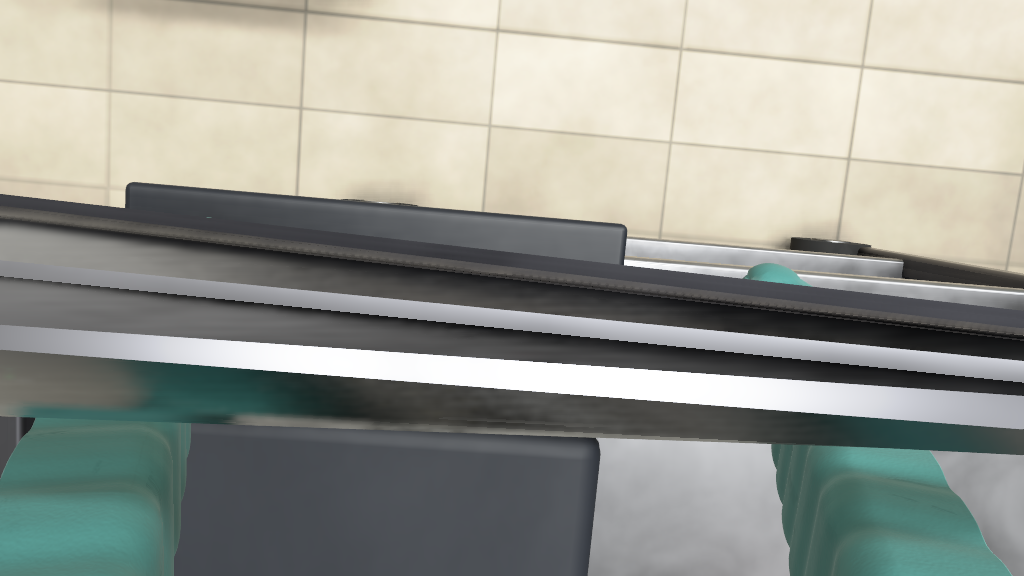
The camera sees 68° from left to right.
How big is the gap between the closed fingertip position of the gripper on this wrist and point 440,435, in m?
0.063

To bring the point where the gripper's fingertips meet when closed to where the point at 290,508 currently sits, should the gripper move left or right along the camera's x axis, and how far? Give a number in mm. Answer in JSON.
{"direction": "left", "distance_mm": 83}

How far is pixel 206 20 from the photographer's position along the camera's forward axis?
1194mm

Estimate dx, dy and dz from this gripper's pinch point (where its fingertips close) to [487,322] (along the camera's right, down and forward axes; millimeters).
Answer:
(7, -1, -227)

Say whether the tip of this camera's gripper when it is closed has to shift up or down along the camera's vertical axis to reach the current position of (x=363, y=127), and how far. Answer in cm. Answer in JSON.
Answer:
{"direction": "up", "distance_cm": 26.2}

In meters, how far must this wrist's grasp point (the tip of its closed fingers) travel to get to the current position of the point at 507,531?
0.101

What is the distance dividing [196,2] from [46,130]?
313mm

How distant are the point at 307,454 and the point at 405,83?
3.254 ft

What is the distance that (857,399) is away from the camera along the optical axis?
0.259 ft

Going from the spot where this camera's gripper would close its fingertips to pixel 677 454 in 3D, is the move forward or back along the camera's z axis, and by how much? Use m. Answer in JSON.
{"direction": "forward", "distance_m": 0.054}

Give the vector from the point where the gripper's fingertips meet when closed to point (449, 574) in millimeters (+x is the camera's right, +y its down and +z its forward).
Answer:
(-18, 118, 23)

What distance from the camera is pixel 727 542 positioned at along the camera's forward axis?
0.365 metres

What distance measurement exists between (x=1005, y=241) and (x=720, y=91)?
0.559 metres

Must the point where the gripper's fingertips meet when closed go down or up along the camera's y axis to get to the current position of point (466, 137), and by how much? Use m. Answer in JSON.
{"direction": "up", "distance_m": 0.248}

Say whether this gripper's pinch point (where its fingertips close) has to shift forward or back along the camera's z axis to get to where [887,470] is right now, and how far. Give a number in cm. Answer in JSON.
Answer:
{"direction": "back", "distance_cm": 16.8}

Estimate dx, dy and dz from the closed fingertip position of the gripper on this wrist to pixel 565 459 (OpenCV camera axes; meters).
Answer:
(0.032, 0.068, 0.018)

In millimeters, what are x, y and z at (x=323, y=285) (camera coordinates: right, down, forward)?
(-19, 0, 76)

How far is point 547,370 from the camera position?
0.076 metres

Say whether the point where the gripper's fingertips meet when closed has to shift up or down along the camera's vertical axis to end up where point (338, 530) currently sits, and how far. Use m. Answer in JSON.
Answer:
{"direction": "down", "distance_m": 0.097}

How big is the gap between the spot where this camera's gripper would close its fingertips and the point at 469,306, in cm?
22.7
